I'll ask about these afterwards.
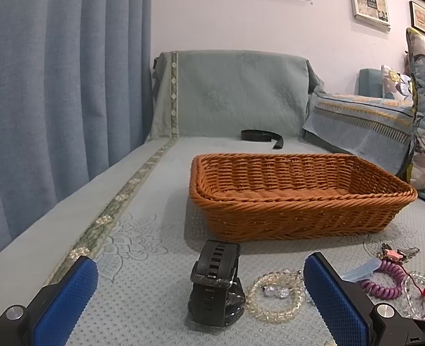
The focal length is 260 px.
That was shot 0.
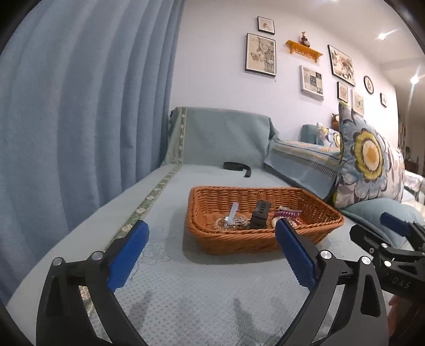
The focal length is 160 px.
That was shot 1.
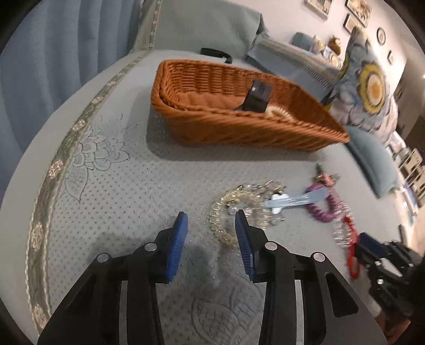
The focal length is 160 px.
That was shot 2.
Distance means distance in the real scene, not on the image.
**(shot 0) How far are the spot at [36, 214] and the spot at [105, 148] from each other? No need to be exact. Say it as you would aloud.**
thirty-eight centimetres

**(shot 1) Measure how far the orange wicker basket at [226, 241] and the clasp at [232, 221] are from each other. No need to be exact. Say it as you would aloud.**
ten centimetres

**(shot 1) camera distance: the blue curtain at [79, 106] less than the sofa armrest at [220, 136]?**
yes

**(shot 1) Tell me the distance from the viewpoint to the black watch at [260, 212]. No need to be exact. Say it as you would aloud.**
twenty-four centimetres

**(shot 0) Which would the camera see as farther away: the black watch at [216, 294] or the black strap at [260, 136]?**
the black strap

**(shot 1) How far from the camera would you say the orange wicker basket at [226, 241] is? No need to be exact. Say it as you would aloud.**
twenty centimetres

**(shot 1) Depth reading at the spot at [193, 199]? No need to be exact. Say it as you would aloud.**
thirty centimetres

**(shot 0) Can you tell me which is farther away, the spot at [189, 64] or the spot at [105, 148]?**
the spot at [189, 64]

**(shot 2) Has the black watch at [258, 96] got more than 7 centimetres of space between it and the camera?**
yes

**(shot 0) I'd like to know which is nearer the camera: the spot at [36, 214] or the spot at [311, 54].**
the spot at [36, 214]

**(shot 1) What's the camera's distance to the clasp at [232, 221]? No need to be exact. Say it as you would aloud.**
twenty-nine centimetres

